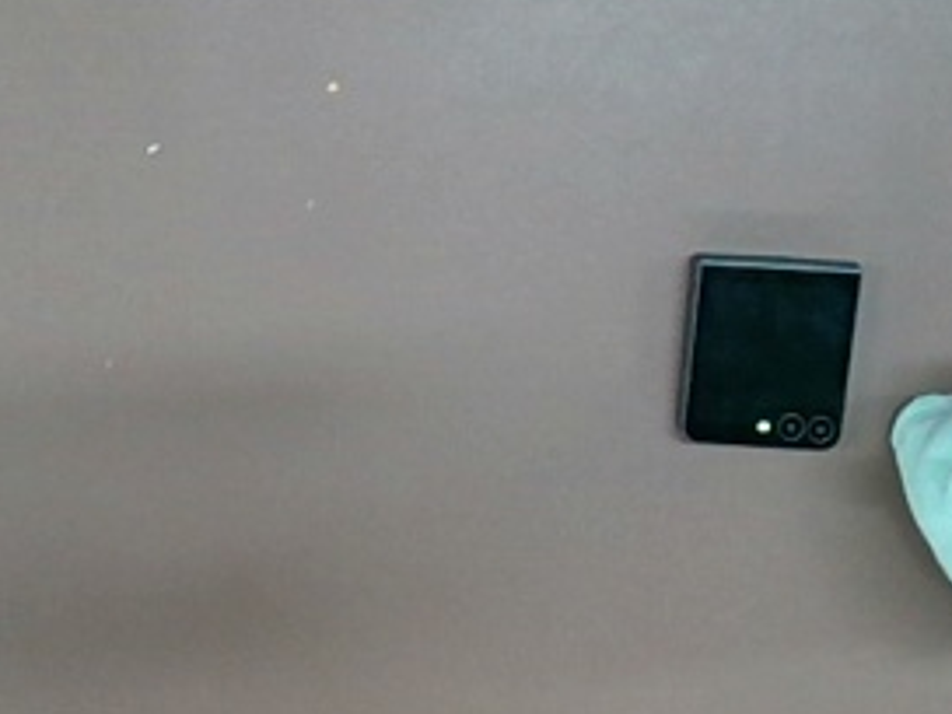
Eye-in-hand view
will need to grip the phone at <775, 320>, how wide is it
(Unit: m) Around 0.071 metres
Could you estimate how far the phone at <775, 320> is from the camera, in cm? Around 59.2 centimetres
